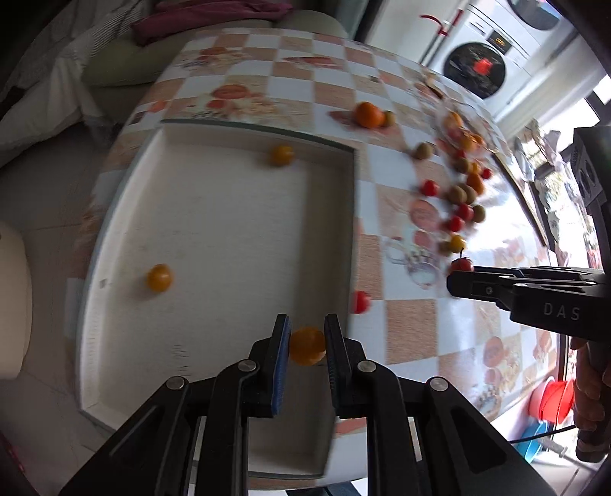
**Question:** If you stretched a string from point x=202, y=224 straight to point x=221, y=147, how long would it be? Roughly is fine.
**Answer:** The straight-line distance between point x=202, y=224 and point x=221, y=147 is 9cm.

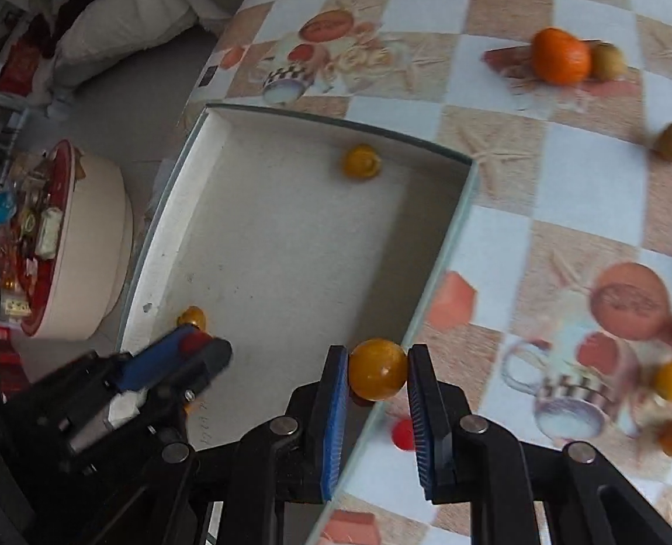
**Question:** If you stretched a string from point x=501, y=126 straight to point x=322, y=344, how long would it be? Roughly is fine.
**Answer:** The straight-line distance between point x=501, y=126 and point x=322, y=344 is 17cm.

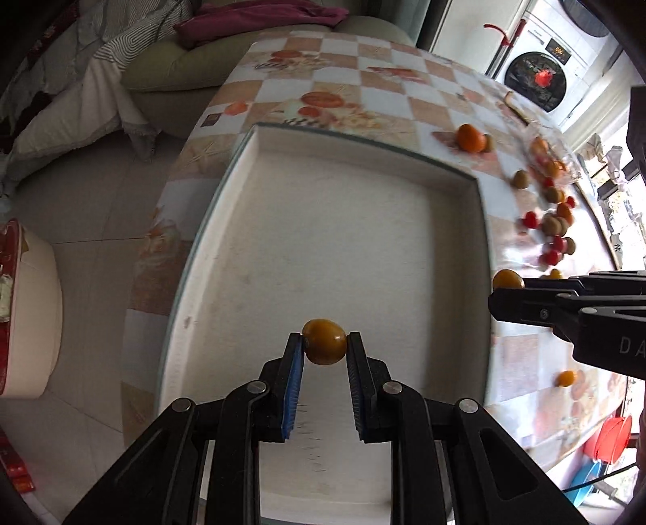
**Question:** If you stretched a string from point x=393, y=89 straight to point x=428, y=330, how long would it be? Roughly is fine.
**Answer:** The straight-line distance between point x=393, y=89 and point x=428, y=330 is 32cm.

